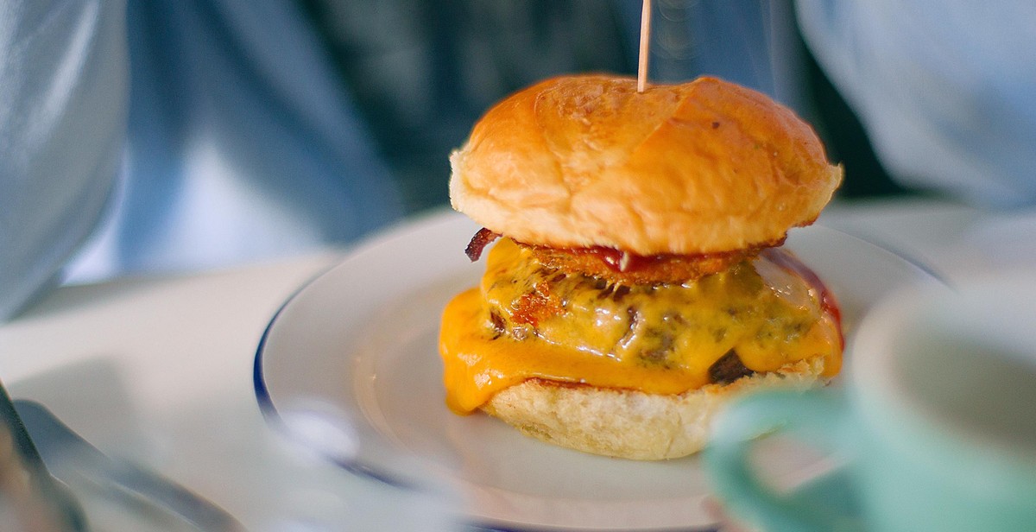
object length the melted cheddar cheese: 4.5 in
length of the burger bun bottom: 3.7 in
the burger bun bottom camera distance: 10.7 in
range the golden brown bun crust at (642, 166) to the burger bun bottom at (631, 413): 2.7 in
